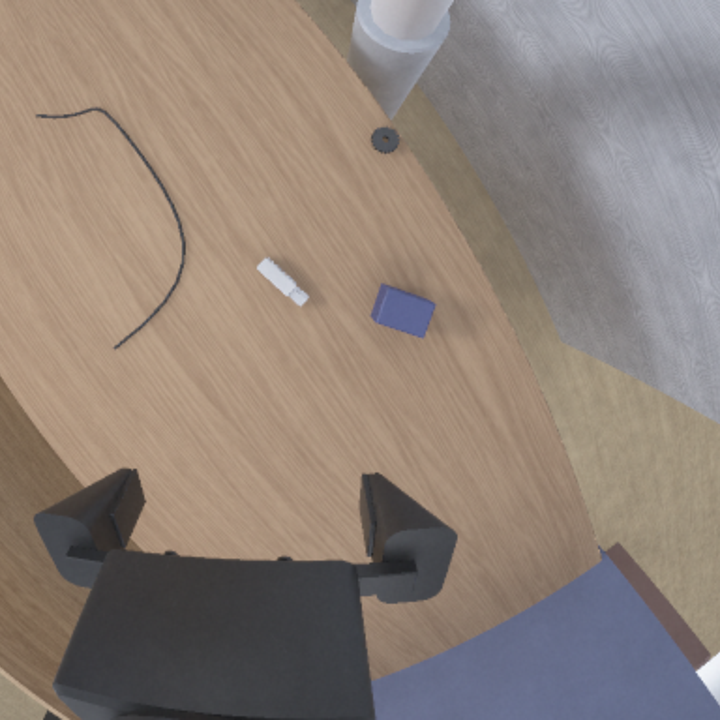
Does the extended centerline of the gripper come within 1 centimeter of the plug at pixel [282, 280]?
No.
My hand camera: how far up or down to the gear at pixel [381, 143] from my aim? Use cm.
15.8 centimeters up.
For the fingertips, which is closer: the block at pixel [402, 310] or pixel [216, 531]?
The block at pixel [402, 310].
